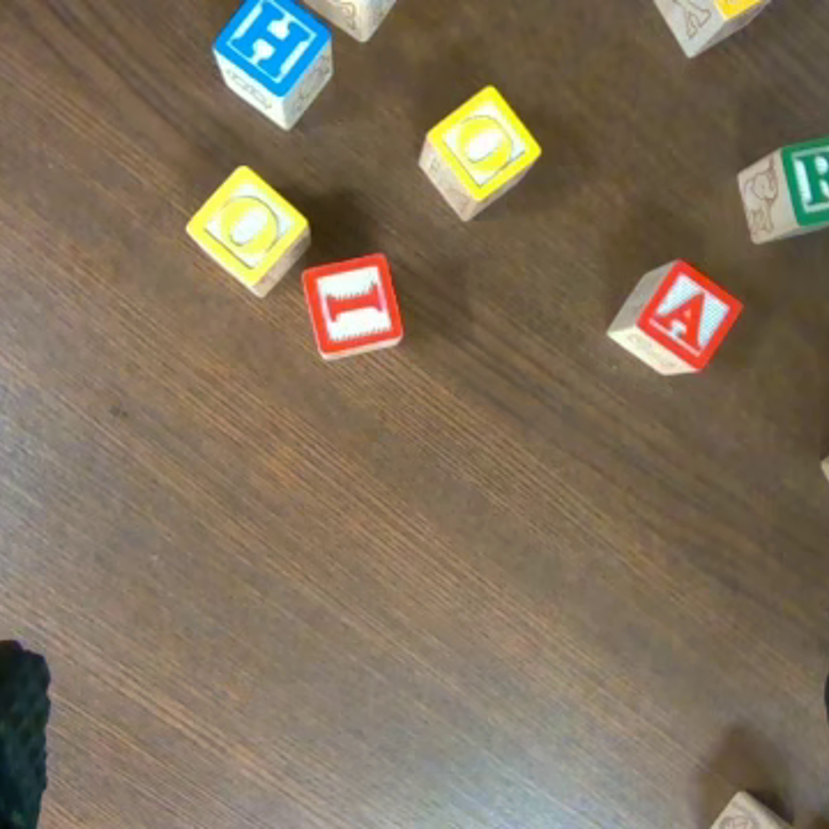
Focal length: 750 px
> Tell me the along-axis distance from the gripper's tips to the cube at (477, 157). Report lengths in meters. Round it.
Approx. 0.20 meters.
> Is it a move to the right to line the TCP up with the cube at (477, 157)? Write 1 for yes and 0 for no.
1
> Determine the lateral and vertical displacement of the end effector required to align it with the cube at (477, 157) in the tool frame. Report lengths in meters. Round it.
0.02 meters to the right, 0.04 meters up.
